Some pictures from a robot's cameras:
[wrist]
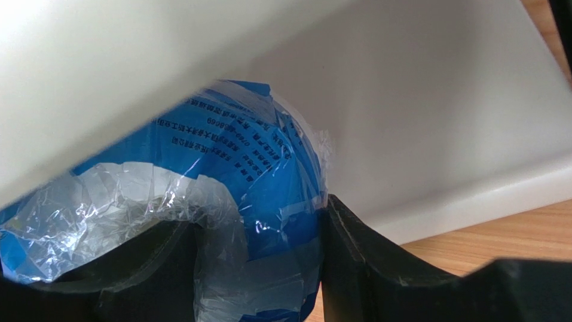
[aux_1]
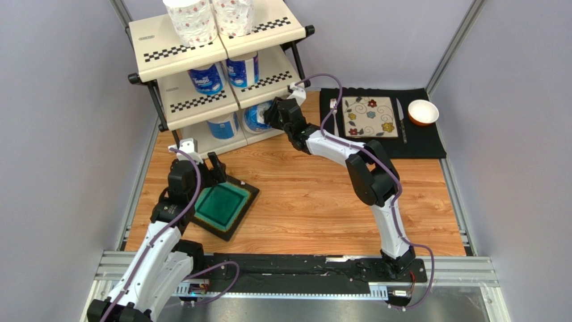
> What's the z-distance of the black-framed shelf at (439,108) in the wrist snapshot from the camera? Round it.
8 inches.
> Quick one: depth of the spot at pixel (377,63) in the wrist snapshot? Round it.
9 inches.
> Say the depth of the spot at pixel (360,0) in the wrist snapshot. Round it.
10 inches.
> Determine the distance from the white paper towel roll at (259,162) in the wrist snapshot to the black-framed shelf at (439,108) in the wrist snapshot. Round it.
6 inches.
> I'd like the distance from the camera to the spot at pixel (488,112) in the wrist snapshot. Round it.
8 inches.
